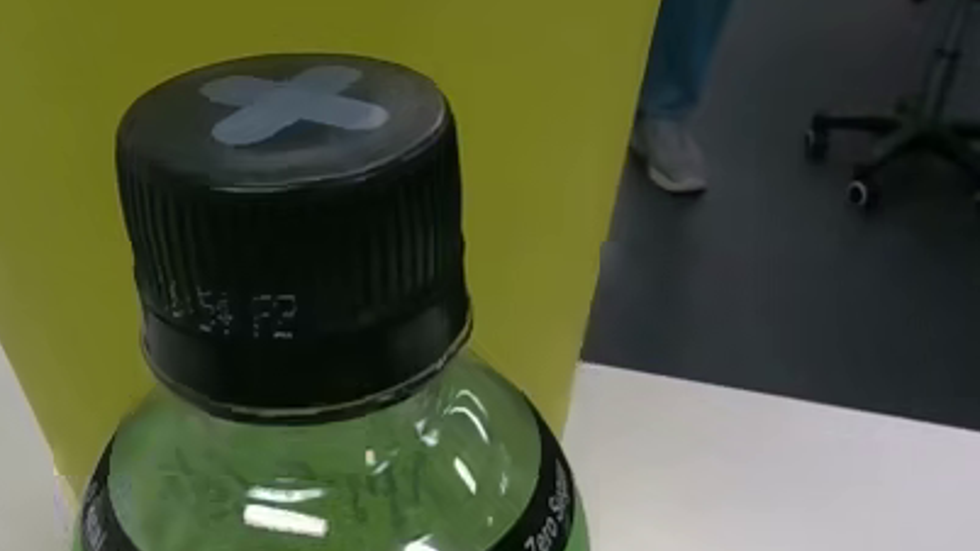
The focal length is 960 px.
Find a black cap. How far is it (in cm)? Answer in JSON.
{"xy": [264, 232], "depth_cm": 7.5}
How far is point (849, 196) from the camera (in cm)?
186.0
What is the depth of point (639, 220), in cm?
182.0
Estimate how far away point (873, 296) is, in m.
1.61
